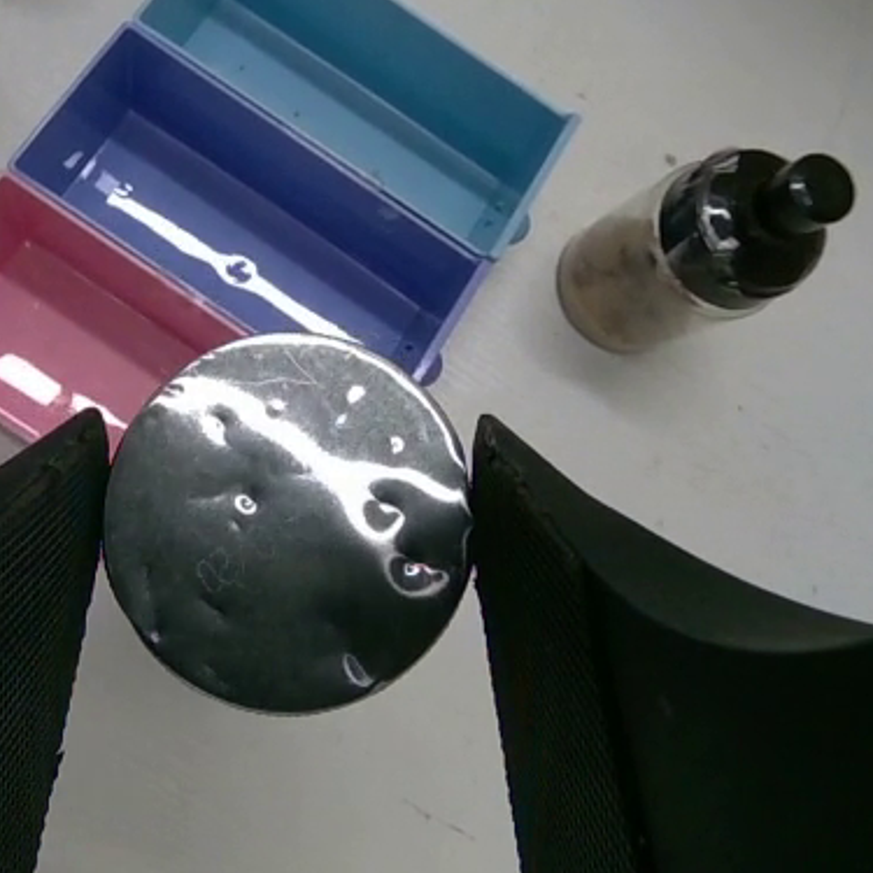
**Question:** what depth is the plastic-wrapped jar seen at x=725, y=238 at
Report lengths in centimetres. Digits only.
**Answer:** 32.6

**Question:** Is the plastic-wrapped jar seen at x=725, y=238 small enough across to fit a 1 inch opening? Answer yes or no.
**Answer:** No

